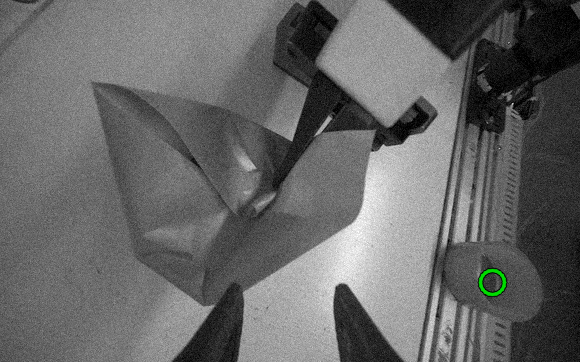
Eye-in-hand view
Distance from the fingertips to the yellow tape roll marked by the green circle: 39 centimeters.
